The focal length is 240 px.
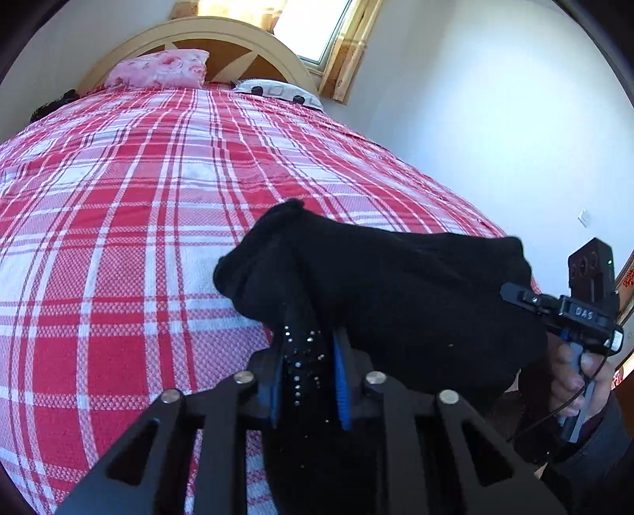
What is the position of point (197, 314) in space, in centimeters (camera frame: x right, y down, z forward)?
(-6.2, 2.4, 12.3)

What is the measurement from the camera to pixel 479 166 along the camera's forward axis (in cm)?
124.1

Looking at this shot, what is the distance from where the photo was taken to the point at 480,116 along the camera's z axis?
1.127 meters

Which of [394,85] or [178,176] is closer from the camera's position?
[178,176]

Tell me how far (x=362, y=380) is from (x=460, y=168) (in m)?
1.836

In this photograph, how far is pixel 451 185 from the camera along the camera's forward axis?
1466 millimetres

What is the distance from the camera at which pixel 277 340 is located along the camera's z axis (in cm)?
10.5

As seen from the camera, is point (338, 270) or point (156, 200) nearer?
point (338, 270)

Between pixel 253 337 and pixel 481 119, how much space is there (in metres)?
1.928

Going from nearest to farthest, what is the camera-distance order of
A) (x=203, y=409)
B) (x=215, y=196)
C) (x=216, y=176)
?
(x=203, y=409)
(x=215, y=196)
(x=216, y=176)

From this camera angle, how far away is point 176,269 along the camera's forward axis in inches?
5.41

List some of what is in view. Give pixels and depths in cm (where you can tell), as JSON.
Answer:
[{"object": "white wall", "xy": [495, 139], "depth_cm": 108.3}, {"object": "pink pillow", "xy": [159, 73]}, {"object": "curved wooden headboard", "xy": [238, 52]}, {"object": "black pants", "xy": [396, 285]}, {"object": "white pillow", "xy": [277, 93], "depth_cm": 112.2}]

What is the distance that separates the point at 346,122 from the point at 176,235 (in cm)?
218.6

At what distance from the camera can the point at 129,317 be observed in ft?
0.336

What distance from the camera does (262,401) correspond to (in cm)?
7.1

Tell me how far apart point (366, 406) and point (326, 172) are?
324mm

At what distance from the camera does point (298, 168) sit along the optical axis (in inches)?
12.42

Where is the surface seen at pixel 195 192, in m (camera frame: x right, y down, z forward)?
(-0.108, -0.074, 0.203)
